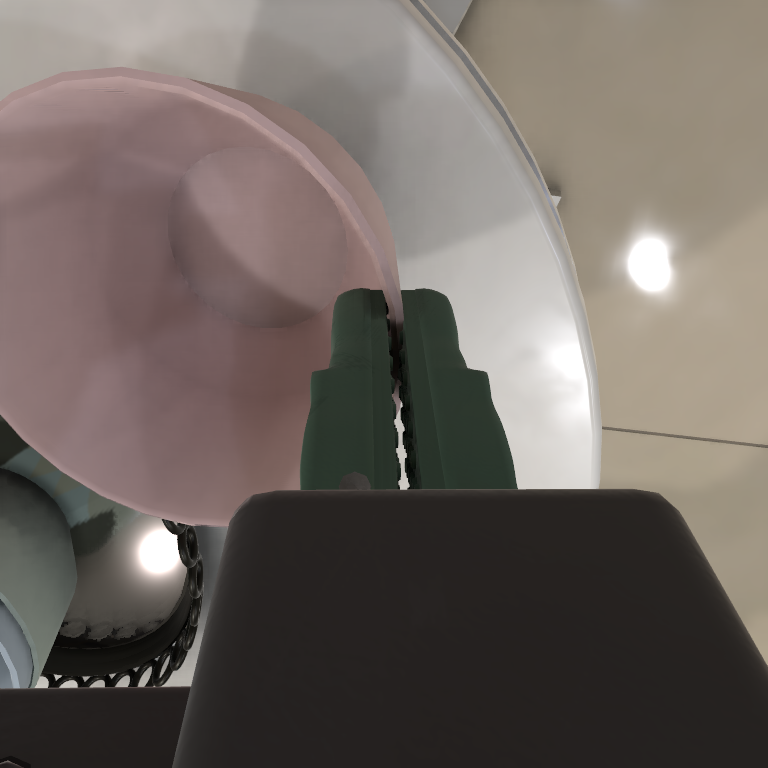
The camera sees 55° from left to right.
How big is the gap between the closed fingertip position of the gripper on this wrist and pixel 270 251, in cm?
6.4

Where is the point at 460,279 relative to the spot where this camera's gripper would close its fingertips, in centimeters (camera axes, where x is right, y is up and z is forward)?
(2.4, 2.2, 8.3)

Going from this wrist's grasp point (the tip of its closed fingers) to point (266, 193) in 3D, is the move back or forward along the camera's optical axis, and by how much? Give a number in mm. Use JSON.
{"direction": "forward", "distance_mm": 39}

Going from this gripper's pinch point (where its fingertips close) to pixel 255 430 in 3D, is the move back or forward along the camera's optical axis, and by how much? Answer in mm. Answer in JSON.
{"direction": "forward", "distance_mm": 42}

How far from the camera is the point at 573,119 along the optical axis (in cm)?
62.8

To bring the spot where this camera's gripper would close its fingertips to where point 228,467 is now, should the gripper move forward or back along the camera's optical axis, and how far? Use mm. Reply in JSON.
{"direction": "forward", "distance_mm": 32}

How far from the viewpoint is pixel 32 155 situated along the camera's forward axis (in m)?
0.166

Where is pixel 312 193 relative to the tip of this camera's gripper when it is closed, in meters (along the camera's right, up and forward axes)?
(-0.022, 0.039, 0.037)

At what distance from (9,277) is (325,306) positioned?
0.085 m

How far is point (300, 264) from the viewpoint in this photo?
216 millimetres

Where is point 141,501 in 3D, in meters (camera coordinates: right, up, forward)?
(-0.063, -0.030, 0.191)

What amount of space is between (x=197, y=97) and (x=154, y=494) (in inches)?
4.08

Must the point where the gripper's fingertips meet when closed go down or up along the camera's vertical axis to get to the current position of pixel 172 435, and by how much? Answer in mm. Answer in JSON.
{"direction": "down", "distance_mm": 29}

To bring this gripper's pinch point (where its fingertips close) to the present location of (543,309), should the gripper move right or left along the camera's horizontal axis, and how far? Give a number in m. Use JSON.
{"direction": "right", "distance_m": 0.053}

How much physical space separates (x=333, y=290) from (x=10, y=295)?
0.282ft

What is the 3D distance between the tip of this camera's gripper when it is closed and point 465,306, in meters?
0.092

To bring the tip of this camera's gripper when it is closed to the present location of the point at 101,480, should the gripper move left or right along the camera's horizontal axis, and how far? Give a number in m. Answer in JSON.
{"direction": "left", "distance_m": 0.075}

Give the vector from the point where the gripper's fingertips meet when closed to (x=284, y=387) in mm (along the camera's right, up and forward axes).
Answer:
(-31, -15, 52)

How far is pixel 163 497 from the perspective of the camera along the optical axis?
0.632 ft

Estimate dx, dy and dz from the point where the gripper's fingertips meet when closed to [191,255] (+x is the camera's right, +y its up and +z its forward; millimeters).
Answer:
(-60, 25, 54)
